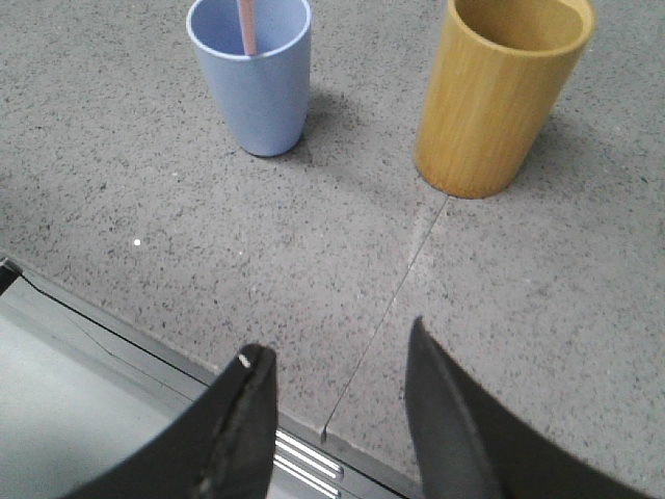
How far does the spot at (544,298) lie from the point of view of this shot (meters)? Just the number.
0.338
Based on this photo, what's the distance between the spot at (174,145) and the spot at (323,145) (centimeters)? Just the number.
11.9
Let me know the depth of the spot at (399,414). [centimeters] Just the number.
29.9
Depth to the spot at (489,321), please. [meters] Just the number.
0.329
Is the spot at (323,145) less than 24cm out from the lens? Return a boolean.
False
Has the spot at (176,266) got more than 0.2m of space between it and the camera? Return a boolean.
True
